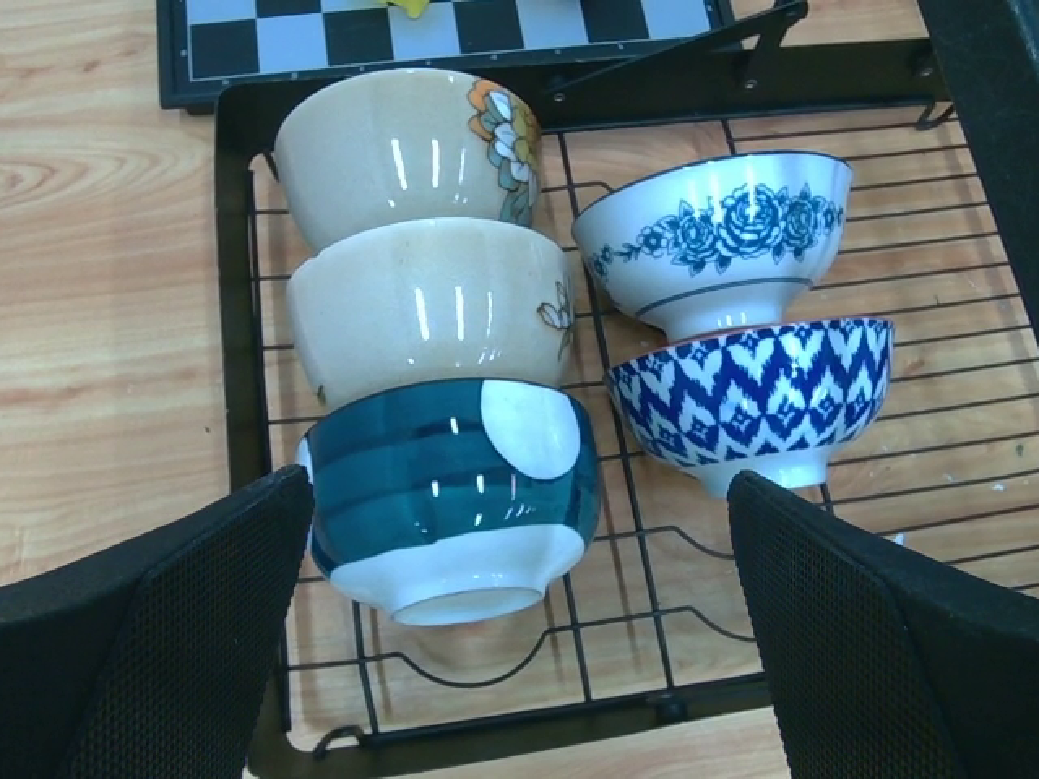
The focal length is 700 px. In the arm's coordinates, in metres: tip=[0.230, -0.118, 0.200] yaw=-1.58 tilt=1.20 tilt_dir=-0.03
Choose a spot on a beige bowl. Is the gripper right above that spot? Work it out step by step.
Beige bowl: at (432, 299)
Going straight down, the gripper lands at: (500, 530)
Offset right in the image ≈ -0.026 m
Offset up in the image ≈ 0.075 m
Image right, in the arm's axes = (cos(yaw), sin(yaw)) = (cos(-1.58), sin(-1.58)) = (-0.009, -1.000)
Image up, in the arm's axes = (-sin(yaw), cos(yaw)) = (1.000, -0.009)
Move = offset right · image right + offset up · image up = -0.026 · (-0.009, -1.000) + 0.075 · (1.000, -0.009) = (0.075, 0.025) m
Goal = tip + move = (0.230, -0.118) + (0.075, 0.025) = (0.305, -0.093) m
Length of the move = √(0.075² + 0.025²) = 0.079 m
Lined up (within 0.02 m)? 0.079 ≥ 0.02, so no
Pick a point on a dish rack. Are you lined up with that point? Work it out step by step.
Dish rack: at (393, 701)
Going straight down, the gripper lands at: (500, 530)
Offset right in the image ≈ -0.040 m
Offset up in the image ≈ -0.061 m
Image right, in the arm's axes = (cos(yaw), sin(yaw)) = (cos(-1.58), sin(-1.58)) = (-0.009, -1.000)
Image up, in the arm's axes = (-sin(yaw), cos(yaw)) = (1.000, -0.009)
Move = offset right · image right + offset up · image up = -0.040 · (-0.009, -1.000) + (-0.061) · (1.000, -0.009) = (-0.061, 0.041) m
Goal = tip + move = (0.230, -0.118) + (-0.061, 0.041) = (0.169, -0.077) m
Length of the move = √((-0.061)² + 0.041²) = 0.073 m
Lined up (within 0.02 m)? 0.073 ≥ 0.02, so no
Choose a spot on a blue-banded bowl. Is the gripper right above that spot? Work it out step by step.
Blue-banded bowl: at (737, 401)
Going straight down, the gripper lands at: (500, 530)
Offset right in the image ≈ 0.082 m
Offset up in the image ≈ 0.048 m
Image right, in the arm's axes = (cos(yaw), sin(yaw)) = (cos(-1.58), sin(-1.58)) = (-0.009, -1.000)
Image up, in the arm's axes = (-sin(yaw), cos(yaw)) = (1.000, -0.009)
Move = offset right · image right + offset up · image up = 0.082 · (-0.009, -1.000) + 0.048 · (1.000, -0.009) = (0.047, -0.082) m
Goal = tip + move = (0.230, -0.118) + (0.047, -0.082) = (0.277, -0.200) m
Length of the move = √(0.047² + (-0.082)²) = 0.095 m
Lined up (within 0.02 m)? 0.095 ≥ 0.02, so no
